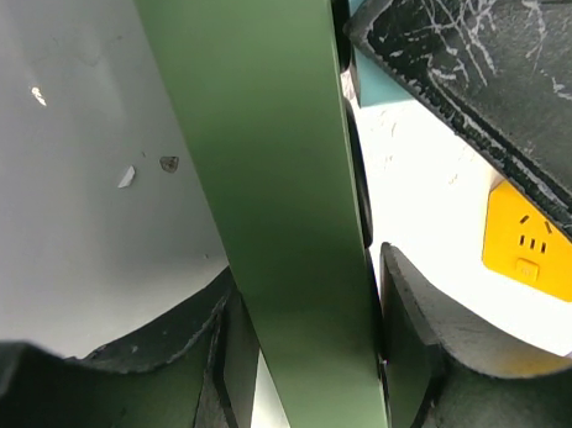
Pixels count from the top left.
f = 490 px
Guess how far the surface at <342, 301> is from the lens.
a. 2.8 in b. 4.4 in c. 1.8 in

b

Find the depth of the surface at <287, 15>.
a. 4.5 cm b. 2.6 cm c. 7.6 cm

c

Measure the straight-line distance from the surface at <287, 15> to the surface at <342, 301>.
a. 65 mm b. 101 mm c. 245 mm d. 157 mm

a

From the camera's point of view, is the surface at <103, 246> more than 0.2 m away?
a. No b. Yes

a

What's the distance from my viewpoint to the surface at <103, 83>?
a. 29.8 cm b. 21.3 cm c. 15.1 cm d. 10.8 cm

d

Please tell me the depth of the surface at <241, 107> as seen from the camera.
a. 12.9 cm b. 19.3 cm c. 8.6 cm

c

